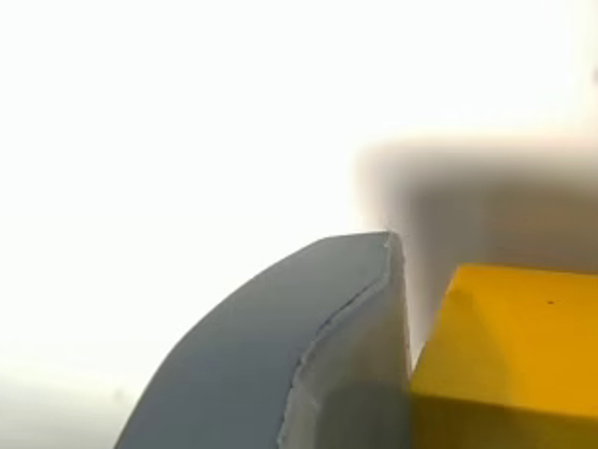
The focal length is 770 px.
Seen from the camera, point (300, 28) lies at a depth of 14.8 centimeters.
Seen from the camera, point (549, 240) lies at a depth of 15.0 centimeters.
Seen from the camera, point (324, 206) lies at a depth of 16.8 centimeters.
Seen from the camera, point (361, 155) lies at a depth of 15.8 centimeters.
